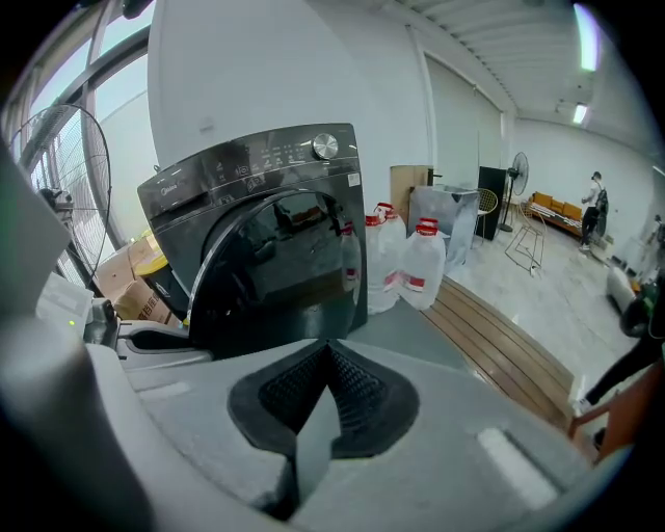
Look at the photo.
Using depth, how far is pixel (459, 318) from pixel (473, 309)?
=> 0.199 metres
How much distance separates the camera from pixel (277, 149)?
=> 0.295 metres
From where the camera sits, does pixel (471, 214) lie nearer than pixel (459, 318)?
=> nope
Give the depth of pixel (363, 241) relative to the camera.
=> 0.513 metres
